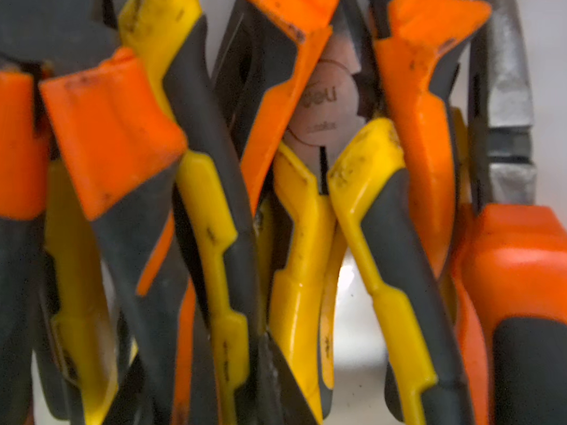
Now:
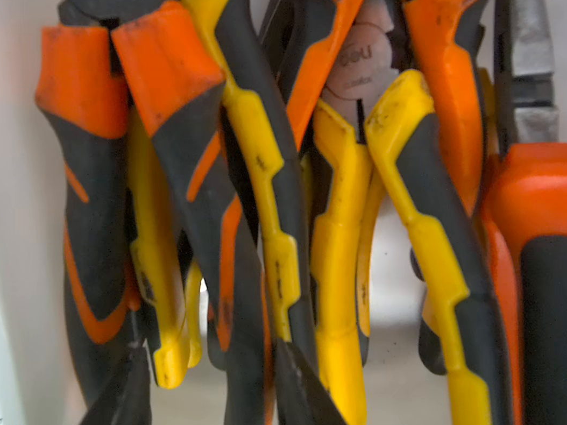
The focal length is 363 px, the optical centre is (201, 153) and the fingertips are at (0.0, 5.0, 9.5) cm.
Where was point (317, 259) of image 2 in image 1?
[275, 319]
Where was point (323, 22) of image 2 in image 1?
[283, 63]
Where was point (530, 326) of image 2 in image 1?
[501, 421]
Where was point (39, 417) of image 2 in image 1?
out of view
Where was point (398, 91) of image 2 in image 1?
[364, 143]
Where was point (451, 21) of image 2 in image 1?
[426, 68]
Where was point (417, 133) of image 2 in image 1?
[385, 192]
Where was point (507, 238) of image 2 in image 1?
[479, 311]
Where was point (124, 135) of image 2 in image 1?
[44, 204]
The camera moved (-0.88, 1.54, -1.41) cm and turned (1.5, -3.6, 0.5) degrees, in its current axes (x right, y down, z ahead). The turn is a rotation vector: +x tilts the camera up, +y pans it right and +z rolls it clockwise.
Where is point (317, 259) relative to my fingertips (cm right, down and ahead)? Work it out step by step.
Match in image 1: (275, 319)
Lens distortion: small
With the camera's turn undone = (275, 319) rotated by (-1.5, 3.6, -0.5) degrees = (302, 333)
Parallax in y = 333 - 259 = 74 px
Pixels from centre = 333 - 153 = 180 px
Depth = (focal length · move down - pixels from centre · move ahead) / parallax = (363 · 1.54 - 180 · (-1.41)) / 74 = (559.02 - (-253.8)) / 74 = 812.82 / 74 = 11.0 cm
Right of the camera ≈ 3.5 cm
Down from the camera ≈ 3.0 cm
From the fingertips = (right, down, depth) - fingertips = (3.5, 3.0, 11.0) - (0.0, 5.0, 9.5) = (3.5, -2.0, 1.5) cm
Is that point where the fingertips would close? no
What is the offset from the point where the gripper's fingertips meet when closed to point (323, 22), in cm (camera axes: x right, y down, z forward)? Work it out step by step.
Match in image 1: (283, 63)
Lens distortion: small
With the camera's turn undone = (283, 63) rotated by (-1.5, 3.6, -0.5) degrees = (306, 71)
Parallax in y = 71 - 22 = 49 px
Pixels from centre = 71 - 153 = -82 px
Depth = (focal length · move down - pixels from centre · move ahead) / parallax = (363 · 1.54 - (-82) · (-1.41)) / 49 = (559.02 - 115.62) / 49 = 443.4 / 49 = 9.0 cm
Right of the camera ≈ 3.0 cm
Down from the camera ≈ -3.1 cm
From the fingertips = (right, down, depth) - fingertips = (3.0, -3.1, 9.0) - (0.0, 5.0, 9.5) = (3.0, -8.1, -0.5) cm
Is that point where the fingertips would close? no
